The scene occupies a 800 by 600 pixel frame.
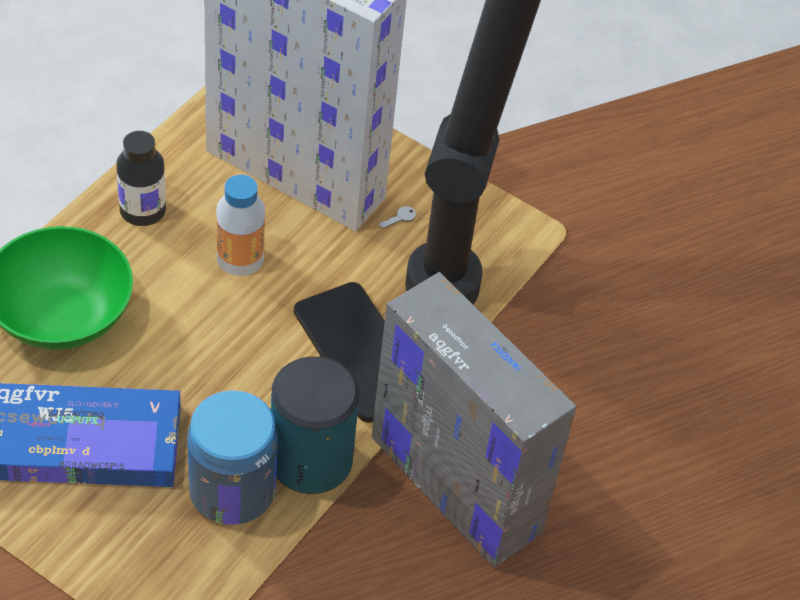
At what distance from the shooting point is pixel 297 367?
1498 millimetres

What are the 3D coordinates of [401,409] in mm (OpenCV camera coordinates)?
(1, 93, 1512)

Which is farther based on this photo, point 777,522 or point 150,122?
point 150,122

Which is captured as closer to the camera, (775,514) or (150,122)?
(775,514)

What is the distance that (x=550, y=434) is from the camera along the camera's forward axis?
4.568ft

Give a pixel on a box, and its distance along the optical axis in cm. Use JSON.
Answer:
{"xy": [469, 418], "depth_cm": 141.9}

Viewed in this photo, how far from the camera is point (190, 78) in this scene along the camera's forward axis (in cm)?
292.9

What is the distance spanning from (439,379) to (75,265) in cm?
42.6

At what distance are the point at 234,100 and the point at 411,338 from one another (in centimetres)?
39.1

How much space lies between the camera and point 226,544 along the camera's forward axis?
59.57 inches

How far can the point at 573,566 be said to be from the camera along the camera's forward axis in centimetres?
152.9

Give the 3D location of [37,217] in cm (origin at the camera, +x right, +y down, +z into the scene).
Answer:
(-55.6, -12.6, 272.1)

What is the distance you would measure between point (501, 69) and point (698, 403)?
401mm

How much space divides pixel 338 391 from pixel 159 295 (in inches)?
10.56

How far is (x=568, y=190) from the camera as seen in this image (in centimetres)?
179.8

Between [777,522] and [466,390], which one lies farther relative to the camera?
[777,522]

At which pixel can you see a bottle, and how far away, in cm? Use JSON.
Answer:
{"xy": [240, 227], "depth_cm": 163.8}

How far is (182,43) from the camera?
297.8cm

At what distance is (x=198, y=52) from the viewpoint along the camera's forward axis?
296.8 cm
